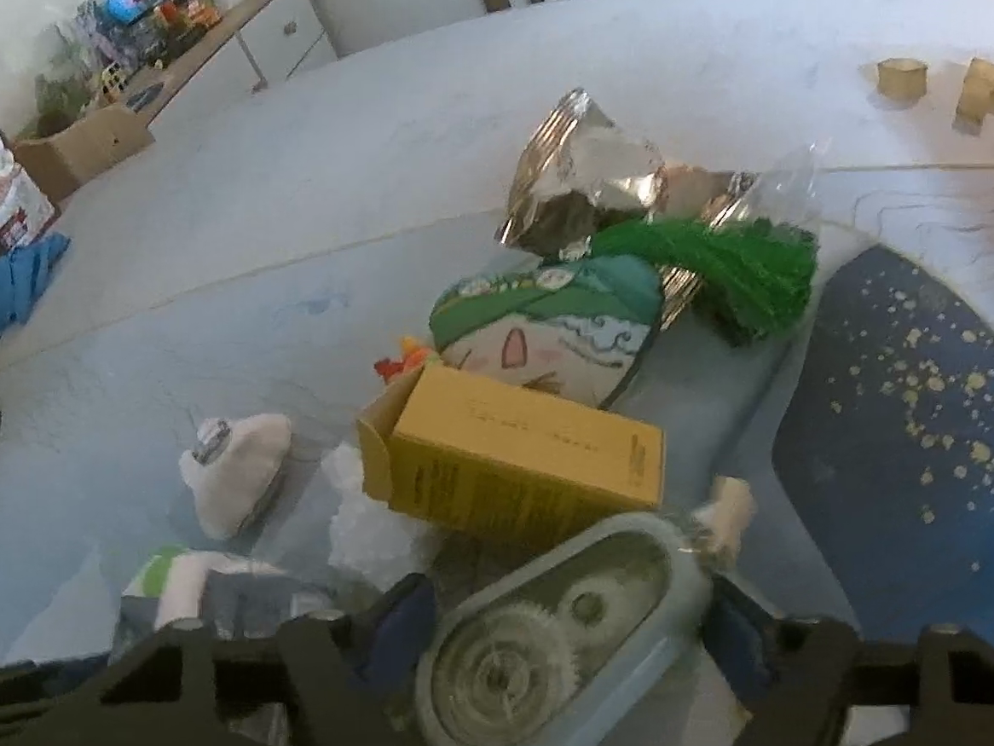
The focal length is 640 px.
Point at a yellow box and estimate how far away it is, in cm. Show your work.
Pixel: (517, 455)
Edge pixels: (486, 537), (531, 389)
Span in the image = sqrt((531 - 486)**2 + (537 - 389)**2) = 155 px
Physical span ~ 4.2 cm
Depth = focal length * physical span / span in the image = 640 * 4.2 / 155 = 17.3 cm
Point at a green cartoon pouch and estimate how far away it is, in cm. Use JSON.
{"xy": [550, 328], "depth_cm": 19.0}
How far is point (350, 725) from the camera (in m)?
0.063
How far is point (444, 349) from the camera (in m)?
0.206
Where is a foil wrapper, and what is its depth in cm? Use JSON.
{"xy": [585, 173], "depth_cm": 22.1}
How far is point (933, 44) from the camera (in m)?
0.314
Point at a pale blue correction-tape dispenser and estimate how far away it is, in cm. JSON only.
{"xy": [550, 651], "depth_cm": 13.2}
